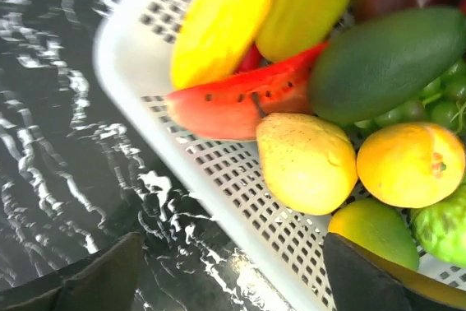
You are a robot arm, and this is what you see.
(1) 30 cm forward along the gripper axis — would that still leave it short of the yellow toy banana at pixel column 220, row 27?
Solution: No
